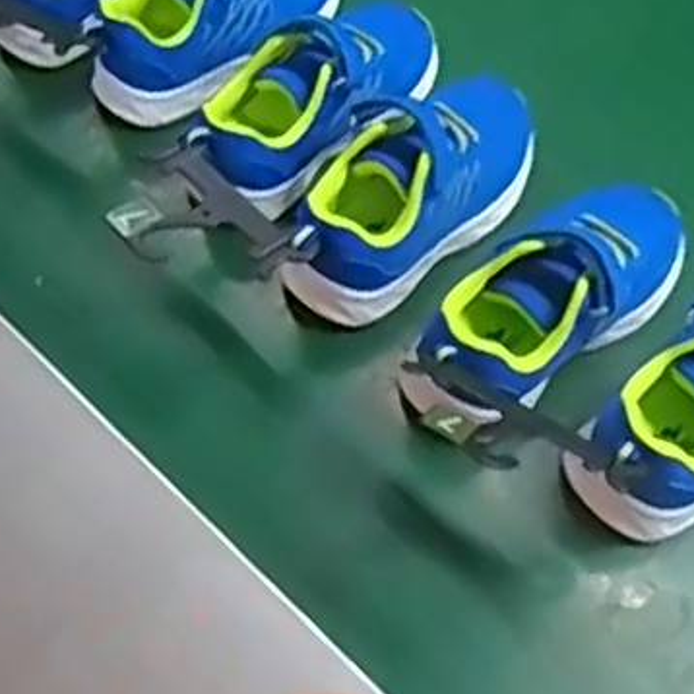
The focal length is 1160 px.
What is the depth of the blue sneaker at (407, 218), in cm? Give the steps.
Edge pixels: (284, 291), (524, 98)
Real size across the view ≈ 15.6 cm
Size in the image = √((524 - 284)² + (291 - 98)²) = 308 px
Depth = focal length · real size / size in the image = 1160 · 15.6 / 308 = 58.8 cm
